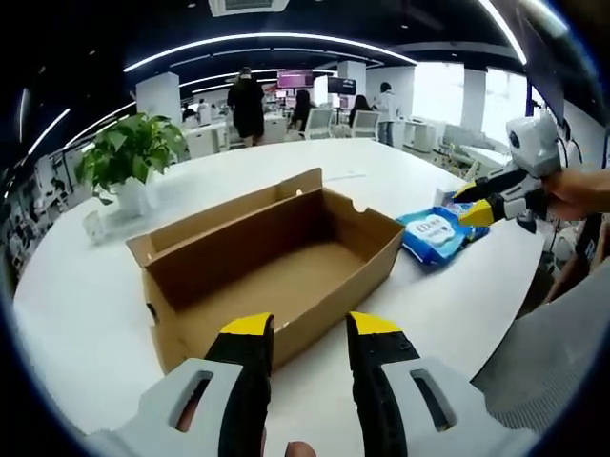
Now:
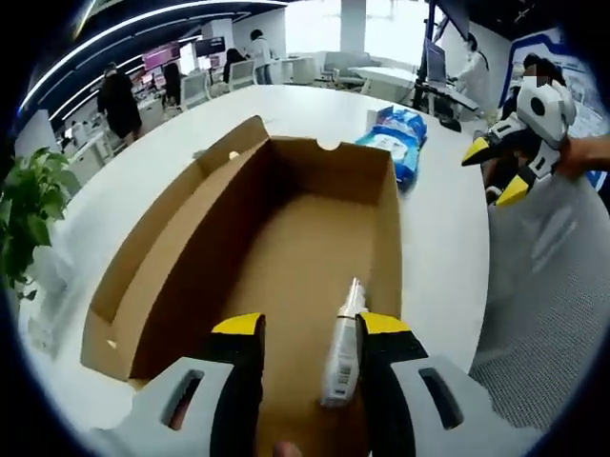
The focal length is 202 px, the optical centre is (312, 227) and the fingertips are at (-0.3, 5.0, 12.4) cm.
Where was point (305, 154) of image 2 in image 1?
[343, 210]
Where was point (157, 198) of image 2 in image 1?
[237, 197]
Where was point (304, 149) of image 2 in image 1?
[343, 205]
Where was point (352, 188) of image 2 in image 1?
[371, 251]
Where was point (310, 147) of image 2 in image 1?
[347, 205]
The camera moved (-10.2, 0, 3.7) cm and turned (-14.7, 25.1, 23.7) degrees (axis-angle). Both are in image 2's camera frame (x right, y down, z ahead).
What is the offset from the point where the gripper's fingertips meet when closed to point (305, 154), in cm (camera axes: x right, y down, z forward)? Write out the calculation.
In image 1: (343, 210)
Lens distortion: small
With the camera's turn undone = (343, 210) rotated by (14.7, -25.1, -23.7) degrees = (231, 161)
Parallax in x = 231 - 305 = -74 px
Pixels from centre = 231 - 312 = -81 px
Depth = (focal length * move right - pixels from centre * move ahead) / parallax = (202 * (-10.2) - (-81) * 3.7) / (-74) = (-2060.4 - (-299.7)) / (-74) = -1760.7 / (-74) = 23.8 cm
Right of the camera: about -0.9 cm
Down from the camera: about -8.9 cm
Offset = (right, down, depth) - fingertips = (-0.9, -8.9, 23.8) - (-0.3, 5.0, 12.4) = (-0.6, -13.9, 11.4) cm
Would closing now pinch that exact spot? no
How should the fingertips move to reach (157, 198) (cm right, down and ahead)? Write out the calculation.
In image 1: (237, 197)
Lens distortion: too large to triangulate
Depth: about 22.9 cm
Right of the camera: about -22.6 cm
Down from the camera: about -4.2 cm
Offset = (right, down, depth) - fingertips = (-22.6, -4.2, 22.9) - (-0.3, 5.0, 12.4) = (-22.3, -9.2, 10.5) cm
Would closing now pinch that exact spot? no
